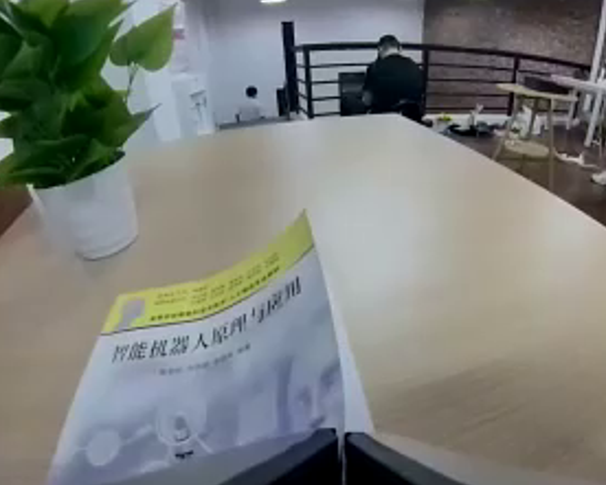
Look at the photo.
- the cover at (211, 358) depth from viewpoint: 201 mm
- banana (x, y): Not in this picture
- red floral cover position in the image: Not in frame
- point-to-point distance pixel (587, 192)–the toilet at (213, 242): Not in frame
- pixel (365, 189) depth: 430 mm
